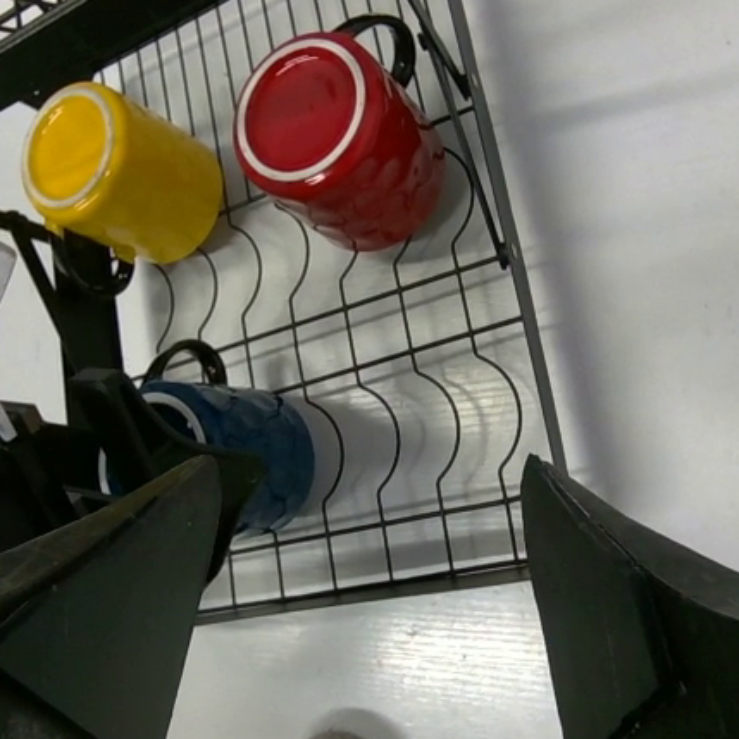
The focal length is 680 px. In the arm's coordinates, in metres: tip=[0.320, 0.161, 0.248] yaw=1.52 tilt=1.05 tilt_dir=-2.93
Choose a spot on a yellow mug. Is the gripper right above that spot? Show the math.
Yellow mug: pixel (114, 176)
Going straight down, the gripper lands at: (567, 473)
Error right in the image ~ -0.218 m
Error up in the image ~ 0.161 m
Image right, in the arm's axes = (cos(yaw), sin(yaw)) = (cos(1.52), sin(1.52)) = (0.051, 0.999)
Image up, in the arm's axes = (-sin(yaw), cos(yaw)) = (-0.999, 0.051)
Move = error right * image right + error up * image up = -0.218 * (0.051, 0.999) + 0.161 * (-0.999, 0.051) = (-0.172, -0.210) m
Goal = tip + move = (0.320, 0.161) + (-0.172, -0.210) = (0.148, -0.049) m
Distance to move = sqrt((-0.172)**2 + (-0.210)**2) = 0.271 m
Lined up (within 0.02 m)? 0.271 >= 0.02, so no
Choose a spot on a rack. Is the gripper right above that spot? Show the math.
Rack: pixel (405, 348)
Going straight down, the gripper lands at: (567, 473)
Error right in the image ~ -0.090 m
Error up in the image ~ 0.073 m
Image right, in the arm's axes = (cos(yaw), sin(yaw)) = (cos(1.52), sin(1.52)) = (0.051, 0.999)
Image up, in the arm's axes = (-sin(yaw), cos(yaw)) = (-0.999, 0.051)
Move = error right * image right + error up * image up = -0.090 * (0.051, 0.999) + 0.073 * (-0.999, 0.051) = (-0.078, -0.086) m
Goal = tip + move = (0.320, 0.161) + (-0.078, -0.086) = (0.242, 0.075) m
Distance to move = sqrt((-0.078)**2 + (-0.086)**2) = 0.116 m
Lined up (within 0.02 m)? 0.116 >= 0.02, so no
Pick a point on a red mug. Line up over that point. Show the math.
Red mug: pixel (333, 138)
Going straight down, the gripper lands at: (567, 473)
Error right in the image ~ -0.080 m
Error up in the image ~ 0.152 m
Image right, in the arm's axes = (cos(yaw), sin(yaw)) = (cos(1.52), sin(1.52)) = (0.051, 0.999)
Image up, in the arm's axes = (-sin(yaw), cos(yaw)) = (-0.999, 0.051)
Move = error right * image right + error up * image up = -0.080 * (0.051, 0.999) + 0.152 * (-0.999, 0.051) = (-0.156, -0.072) m
Goal = tip + move = (0.320, 0.161) + (-0.156, -0.072) = (0.164, 0.089) m
Distance to move = sqrt((-0.156)**2 + (-0.072)**2) = 0.172 m
Lined up to begin with (within 0.02 m)? 0.172 >= 0.02, so no
